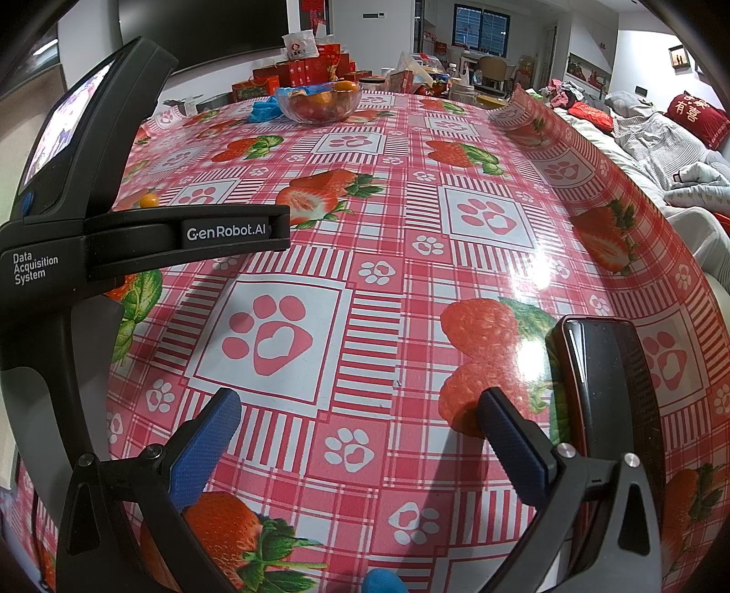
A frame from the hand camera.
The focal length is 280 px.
**At what distance from the camera does the spot at <449, 255> appear? I need it in inches. Tell me briefly.**
It's about 6.5 inches away.

**the depth at the spot at <529, 508>? I need it in inches. Tell me briefly.**
The camera is 3.2 inches from the spot at <529, 508>.

**How far back from the lens is the spot at <166, 408>? I need it in inches. Tell me briefly.**
It's 4.3 inches away.

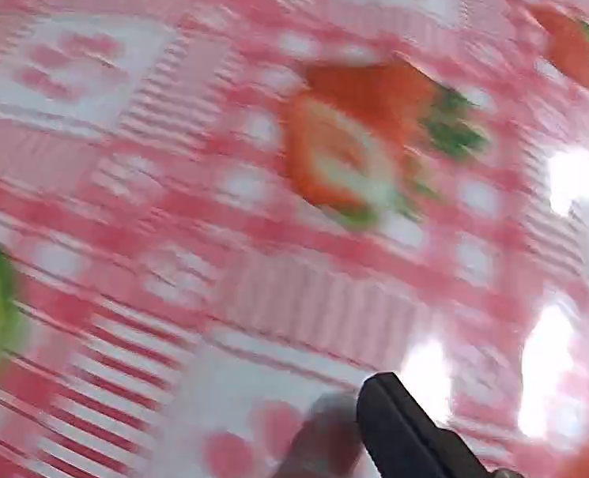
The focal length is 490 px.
**At what distance from the camera does the spot at <181, 24> appear? I need it in inches. Tell me briefly.**
It's about 7.8 inches away.

**the depth at the spot at <51, 460>? I need it in inches. Tell me briefly.**
The camera is 4.3 inches from the spot at <51, 460>.

**How far back from the lens is the spot at <463, 374>? I need it in inches. Tell me briefly.**
It's 5.4 inches away.

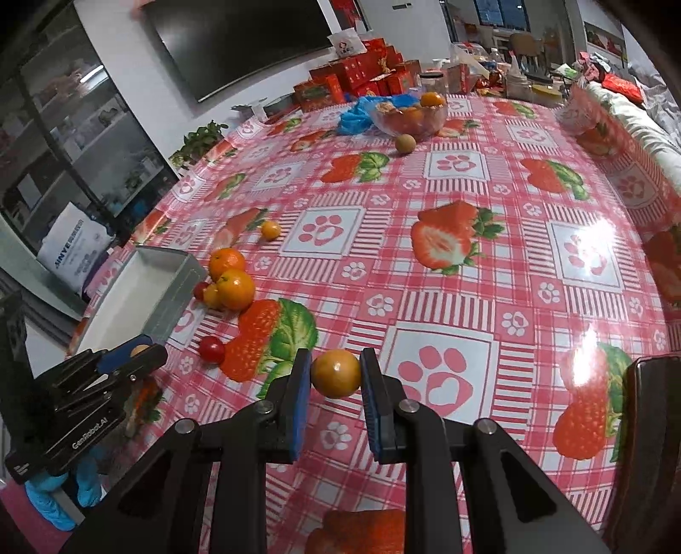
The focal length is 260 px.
**At what distance from the camera does the spot at <457, 243> appear? I need it in inches. Tell me briefly.**
It's about 7.6 inches away.

**the depth at the spot at <339, 96>? I need it in inches. Tell me briefly.**
The camera is 64.4 inches from the spot at <339, 96>.

**How far back from the lens is the spot at <390, 70>? I need it in inches. Tell me briefly.**
It's 77.7 inches away.

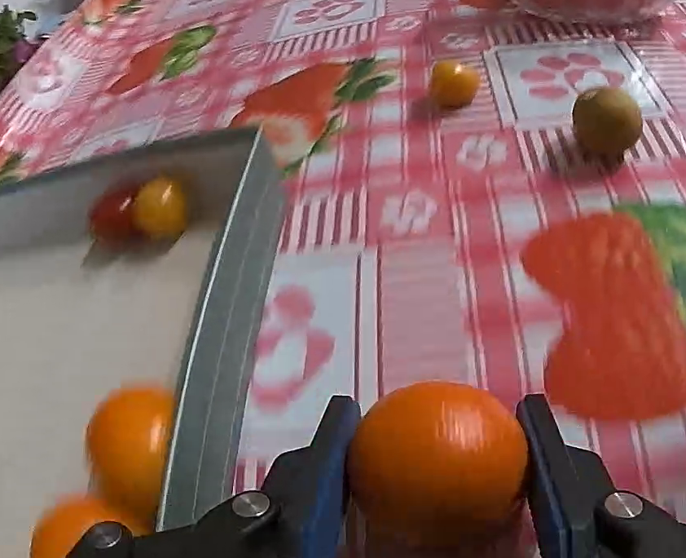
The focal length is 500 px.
**At what distance from the camera does the spot at <436, 460> appear? I need it in inches. Tell me briefly.**
It's about 3.5 inches away.

**the depth at the spot at <306, 79>? I need it in inches. Tell me briefly.**
The camera is 9.9 inches from the spot at <306, 79>.

**How far back from the lens is the spot at <239, 157>? I need it in inches. Tell me briefly.**
It's 7.1 inches away.

